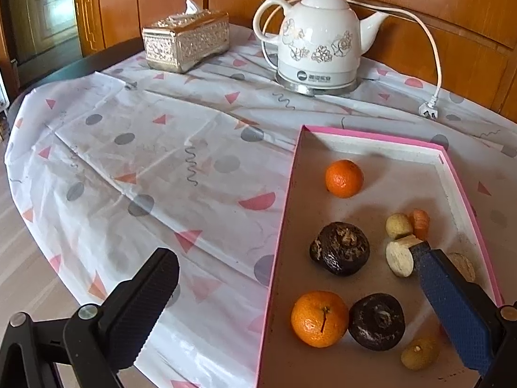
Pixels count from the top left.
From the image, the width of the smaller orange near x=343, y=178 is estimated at 3.8 cm.
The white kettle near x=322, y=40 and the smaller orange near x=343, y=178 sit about 25.6 cm from each other.
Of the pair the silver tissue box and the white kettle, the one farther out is the silver tissue box.
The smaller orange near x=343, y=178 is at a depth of 27.7 cm.
